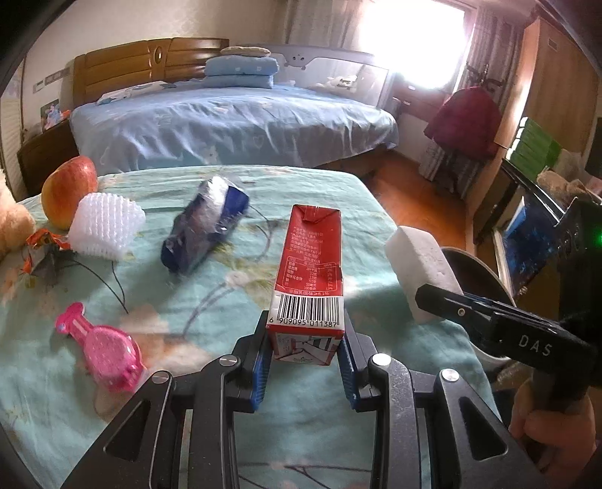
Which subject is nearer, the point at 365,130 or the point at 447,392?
the point at 447,392

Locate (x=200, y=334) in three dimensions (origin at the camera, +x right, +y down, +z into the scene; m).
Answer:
(-0.072, 0.053, 0.144)

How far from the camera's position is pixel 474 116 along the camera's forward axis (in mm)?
1254

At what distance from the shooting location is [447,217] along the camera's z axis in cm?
149.6

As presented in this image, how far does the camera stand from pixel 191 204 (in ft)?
0.582

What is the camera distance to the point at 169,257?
161mm

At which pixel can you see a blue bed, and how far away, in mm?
[226, 124], 439 mm

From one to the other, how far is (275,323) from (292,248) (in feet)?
0.140

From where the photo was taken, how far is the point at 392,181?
169.4cm

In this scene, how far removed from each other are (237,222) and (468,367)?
26.7 centimetres

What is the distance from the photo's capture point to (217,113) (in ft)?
1.425

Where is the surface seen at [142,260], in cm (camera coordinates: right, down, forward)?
(-15.0, 0.2, 17.6)

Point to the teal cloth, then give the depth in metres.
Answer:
(188, 301), 0.161 metres

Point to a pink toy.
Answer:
(102, 346)

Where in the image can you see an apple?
(68, 188)

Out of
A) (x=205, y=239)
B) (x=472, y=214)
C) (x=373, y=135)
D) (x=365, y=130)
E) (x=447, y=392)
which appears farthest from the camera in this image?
(x=472, y=214)

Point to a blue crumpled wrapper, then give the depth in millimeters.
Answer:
(205,226), 177 millimeters

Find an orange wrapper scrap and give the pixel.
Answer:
[41, 245]

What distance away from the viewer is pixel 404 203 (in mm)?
1473

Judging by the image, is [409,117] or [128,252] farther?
[409,117]

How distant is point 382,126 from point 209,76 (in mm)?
1232

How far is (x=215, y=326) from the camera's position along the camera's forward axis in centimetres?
15.1

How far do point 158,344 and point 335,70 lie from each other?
2132 mm
